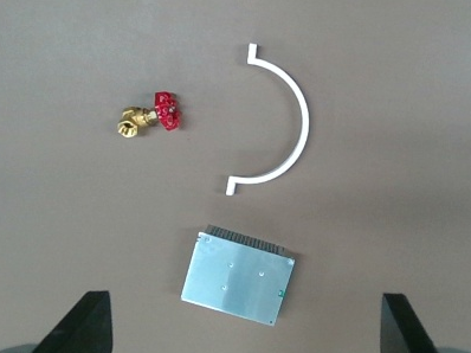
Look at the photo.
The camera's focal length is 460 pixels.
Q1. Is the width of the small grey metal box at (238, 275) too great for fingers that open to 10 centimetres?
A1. Yep

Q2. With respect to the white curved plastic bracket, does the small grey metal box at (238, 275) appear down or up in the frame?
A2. Down

